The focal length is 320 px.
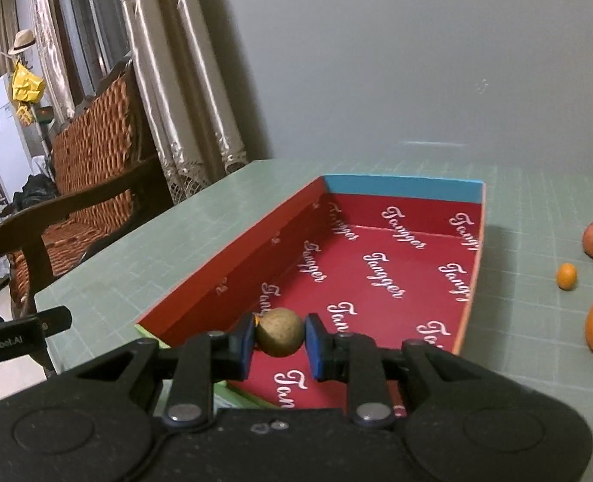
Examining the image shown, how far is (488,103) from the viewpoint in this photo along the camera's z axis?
401mm

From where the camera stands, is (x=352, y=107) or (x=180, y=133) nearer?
(x=352, y=107)

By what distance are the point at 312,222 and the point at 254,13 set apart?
54.2cm

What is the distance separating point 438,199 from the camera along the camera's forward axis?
27.0cm

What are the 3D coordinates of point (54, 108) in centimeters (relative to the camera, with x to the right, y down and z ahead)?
(-162.8, -91.4, 158.6)

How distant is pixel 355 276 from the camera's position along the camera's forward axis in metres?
0.262

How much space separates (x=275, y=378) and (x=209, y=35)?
27.69 inches

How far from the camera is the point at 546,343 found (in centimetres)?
15.2

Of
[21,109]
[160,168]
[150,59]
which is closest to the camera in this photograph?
[150,59]

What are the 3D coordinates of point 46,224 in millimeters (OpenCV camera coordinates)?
(-560, -39, 562)

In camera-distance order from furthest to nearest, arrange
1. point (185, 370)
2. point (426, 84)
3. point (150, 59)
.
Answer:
1. point (150, 59)
2. point (426, 84)
3. point (185, 370)

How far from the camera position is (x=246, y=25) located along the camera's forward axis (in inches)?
23.15

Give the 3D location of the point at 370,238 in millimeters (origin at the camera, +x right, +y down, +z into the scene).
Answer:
(71, -2, 306)

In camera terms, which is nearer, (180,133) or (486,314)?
(486,314)

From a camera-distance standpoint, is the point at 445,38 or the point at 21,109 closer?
the point at 445,38

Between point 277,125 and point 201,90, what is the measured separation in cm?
19.8

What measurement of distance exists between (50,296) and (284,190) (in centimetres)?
38.7

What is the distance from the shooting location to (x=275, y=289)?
0.885 ft

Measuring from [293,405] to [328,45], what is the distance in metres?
0.579

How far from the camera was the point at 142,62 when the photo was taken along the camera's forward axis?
0.601 m

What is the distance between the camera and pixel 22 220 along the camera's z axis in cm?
50.8

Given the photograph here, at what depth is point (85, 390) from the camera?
2.14 inches

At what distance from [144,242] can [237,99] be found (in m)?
0.451
